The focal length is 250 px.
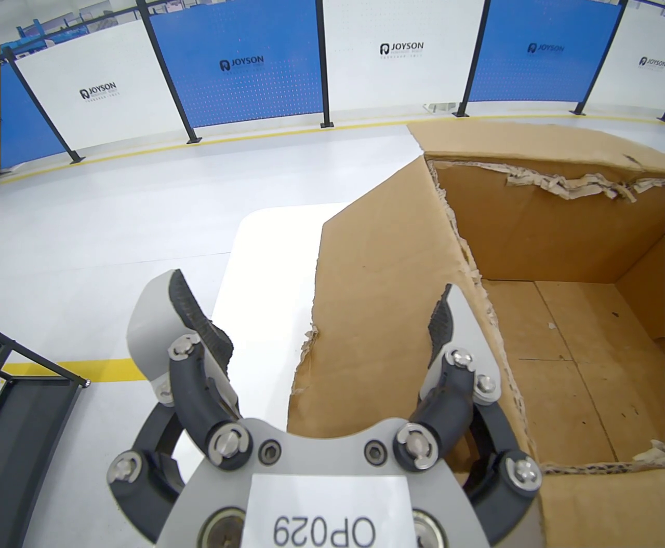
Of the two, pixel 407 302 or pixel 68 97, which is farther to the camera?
pixel 68 97

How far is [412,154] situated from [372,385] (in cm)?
238.6

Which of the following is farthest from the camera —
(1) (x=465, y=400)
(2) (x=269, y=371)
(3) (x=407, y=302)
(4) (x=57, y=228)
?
(4) (x=57, y=228)

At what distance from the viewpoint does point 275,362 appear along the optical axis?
262 mm

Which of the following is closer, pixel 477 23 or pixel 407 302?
pixel 407 302

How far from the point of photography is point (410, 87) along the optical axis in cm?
245.6

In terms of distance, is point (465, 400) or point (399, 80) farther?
point (399, 80)

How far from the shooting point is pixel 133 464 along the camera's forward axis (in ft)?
0.232

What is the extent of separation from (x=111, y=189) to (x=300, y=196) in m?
1.719

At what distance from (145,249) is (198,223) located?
354mm

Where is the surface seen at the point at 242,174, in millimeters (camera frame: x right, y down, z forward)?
(-666, -873, 2036)

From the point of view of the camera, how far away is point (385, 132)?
2448 mm

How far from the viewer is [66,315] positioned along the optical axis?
122.7cm

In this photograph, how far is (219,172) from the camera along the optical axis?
2100 millimetres

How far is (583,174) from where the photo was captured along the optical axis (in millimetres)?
213

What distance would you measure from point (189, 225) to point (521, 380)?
72.47 inches

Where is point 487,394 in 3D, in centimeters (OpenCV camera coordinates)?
(5.3, 3.7, 7.8)

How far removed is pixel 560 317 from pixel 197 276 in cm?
144.0

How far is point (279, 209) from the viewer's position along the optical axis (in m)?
0.453

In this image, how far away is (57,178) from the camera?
2.352m

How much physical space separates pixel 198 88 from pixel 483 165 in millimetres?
3036

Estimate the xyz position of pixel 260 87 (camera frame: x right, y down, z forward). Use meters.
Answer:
(-0.619, -1.874, 2.349)

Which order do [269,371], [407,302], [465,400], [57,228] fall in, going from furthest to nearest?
[57,228]
[269,371]
[407,302]
[465,400]
